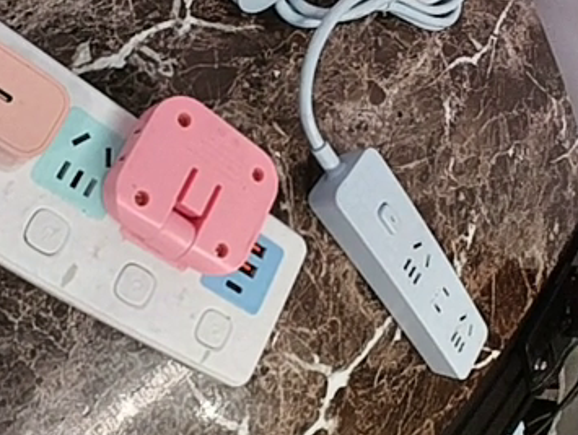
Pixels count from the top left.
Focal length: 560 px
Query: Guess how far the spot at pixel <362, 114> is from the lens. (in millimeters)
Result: 340 millimeters
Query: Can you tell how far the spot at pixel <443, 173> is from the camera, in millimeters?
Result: 390 millimeters
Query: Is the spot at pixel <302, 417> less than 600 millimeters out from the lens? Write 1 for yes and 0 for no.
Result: 1
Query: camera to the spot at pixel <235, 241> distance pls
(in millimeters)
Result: 225 millimeters
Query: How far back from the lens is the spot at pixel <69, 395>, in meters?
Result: 0.225 meters
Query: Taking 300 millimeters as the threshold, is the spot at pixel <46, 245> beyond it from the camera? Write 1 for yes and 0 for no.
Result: 0
